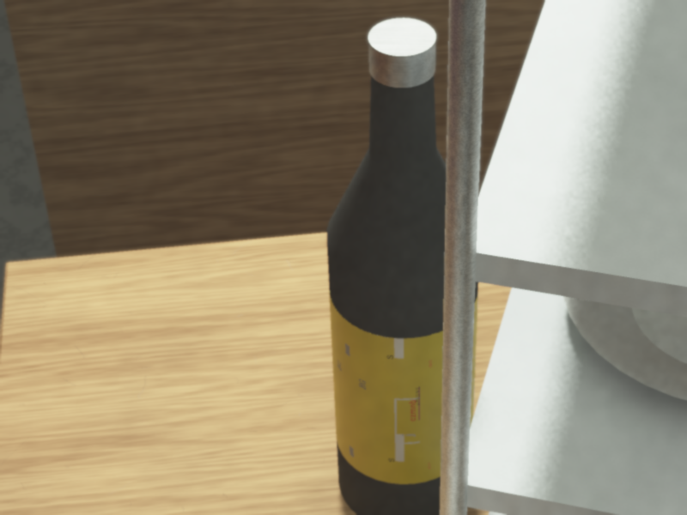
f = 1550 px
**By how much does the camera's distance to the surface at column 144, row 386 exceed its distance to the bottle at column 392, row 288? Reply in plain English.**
About 0.210 meters.

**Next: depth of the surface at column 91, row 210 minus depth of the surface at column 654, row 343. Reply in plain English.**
It's 0.626 meters deeper.

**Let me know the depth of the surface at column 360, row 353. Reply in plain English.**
0.777 meters, roughly.

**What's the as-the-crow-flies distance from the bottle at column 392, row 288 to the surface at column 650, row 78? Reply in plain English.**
Roughly 0.157 meters in a straight line.

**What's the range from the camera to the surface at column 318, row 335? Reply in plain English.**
That's 0.977 meters.

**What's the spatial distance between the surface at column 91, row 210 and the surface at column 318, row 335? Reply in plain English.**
Looks like 0.451 meters.

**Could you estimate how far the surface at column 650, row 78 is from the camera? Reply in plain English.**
Around 0.676 meters.

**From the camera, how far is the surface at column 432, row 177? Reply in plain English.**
Depth: 0.724 meters.

